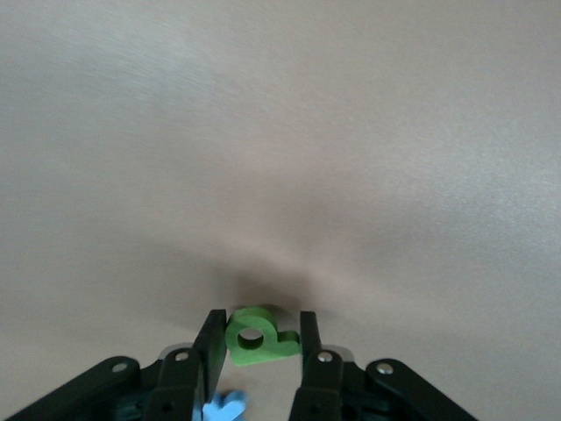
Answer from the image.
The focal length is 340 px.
Please tell me the depth of the point at (193, 167) as seen from the camera.

153 millimetres.

What is the distance between the camera and the point at (536, 206)?

148 millimetres.

please estimate depth for the point at (73, 235)

163 millimetres.

